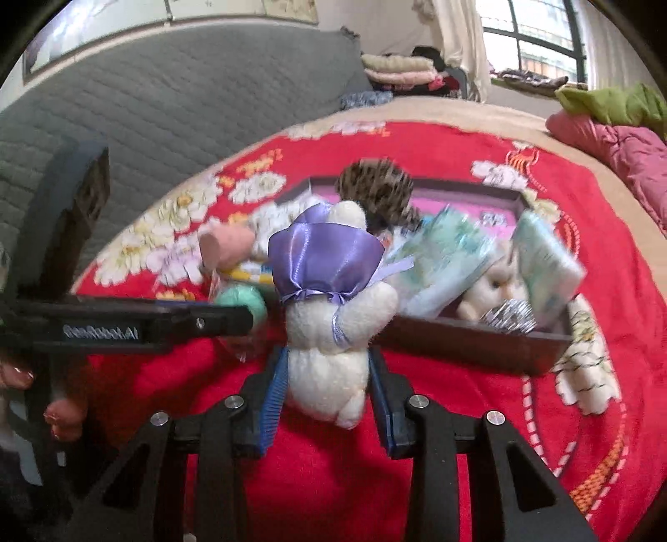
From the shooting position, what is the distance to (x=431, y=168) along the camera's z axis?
37.2 centimetres

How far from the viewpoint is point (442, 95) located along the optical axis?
1.311 metres

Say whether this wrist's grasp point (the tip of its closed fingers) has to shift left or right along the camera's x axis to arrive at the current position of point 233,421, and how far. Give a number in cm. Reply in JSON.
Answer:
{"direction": "left", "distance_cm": 3.1}

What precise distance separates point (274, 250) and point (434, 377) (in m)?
0.119

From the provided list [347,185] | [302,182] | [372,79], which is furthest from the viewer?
[372,79]

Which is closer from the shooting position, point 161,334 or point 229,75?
point 161,334

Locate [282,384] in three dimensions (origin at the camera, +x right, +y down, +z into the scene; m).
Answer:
(-0.020, 0.043, 0.104)

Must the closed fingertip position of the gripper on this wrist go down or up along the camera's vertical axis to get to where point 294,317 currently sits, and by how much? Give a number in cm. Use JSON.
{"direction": "up", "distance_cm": 2.3}

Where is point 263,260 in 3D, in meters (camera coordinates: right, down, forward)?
(-0.060, -0.023, 0.227)

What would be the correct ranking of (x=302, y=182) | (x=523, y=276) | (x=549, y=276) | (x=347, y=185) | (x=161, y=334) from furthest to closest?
(x=302, y=182) > (x=347, y=185) > (x=523, y=276) > (x=549, y=276) > (x=161, y=334)

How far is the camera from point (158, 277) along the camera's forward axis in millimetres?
282

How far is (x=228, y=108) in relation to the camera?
2.124 ft

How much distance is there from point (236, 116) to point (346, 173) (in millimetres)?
745

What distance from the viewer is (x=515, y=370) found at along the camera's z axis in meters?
0.127

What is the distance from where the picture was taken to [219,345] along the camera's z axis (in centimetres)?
19.3

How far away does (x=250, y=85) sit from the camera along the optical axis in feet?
2.257

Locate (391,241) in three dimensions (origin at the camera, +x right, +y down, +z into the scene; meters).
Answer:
(0.050, -0.036, 0.199)

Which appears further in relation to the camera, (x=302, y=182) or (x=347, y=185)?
(x=302, y=182)

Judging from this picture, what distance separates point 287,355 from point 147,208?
0.644 metres

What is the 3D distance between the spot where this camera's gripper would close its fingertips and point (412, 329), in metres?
0.051

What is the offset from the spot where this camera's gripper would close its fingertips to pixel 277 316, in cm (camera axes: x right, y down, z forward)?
(-4.0, -1.4, 6.2)

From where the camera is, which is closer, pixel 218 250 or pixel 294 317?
pixel 294 317

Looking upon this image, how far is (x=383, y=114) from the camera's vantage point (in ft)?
2.699

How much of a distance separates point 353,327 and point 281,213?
0.169m

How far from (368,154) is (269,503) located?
1.700 feet

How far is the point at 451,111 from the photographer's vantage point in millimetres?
834

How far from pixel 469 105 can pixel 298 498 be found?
1611 millimetres
